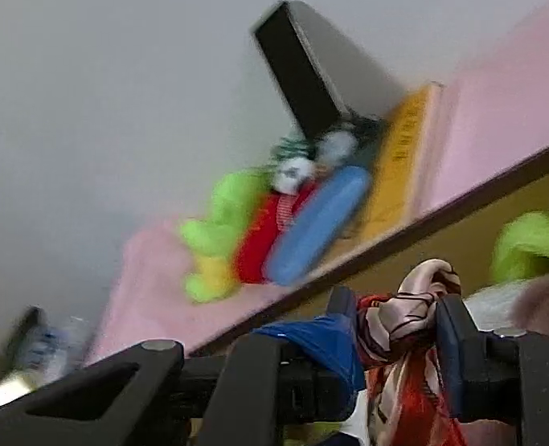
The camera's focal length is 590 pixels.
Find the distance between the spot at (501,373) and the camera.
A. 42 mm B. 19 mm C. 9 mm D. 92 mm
D

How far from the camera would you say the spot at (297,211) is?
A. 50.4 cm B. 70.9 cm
B

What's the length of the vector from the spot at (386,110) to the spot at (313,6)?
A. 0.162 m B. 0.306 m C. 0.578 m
A

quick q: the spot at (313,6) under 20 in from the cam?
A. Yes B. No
B

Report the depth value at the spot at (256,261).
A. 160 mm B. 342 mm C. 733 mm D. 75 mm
C

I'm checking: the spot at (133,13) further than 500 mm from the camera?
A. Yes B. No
A

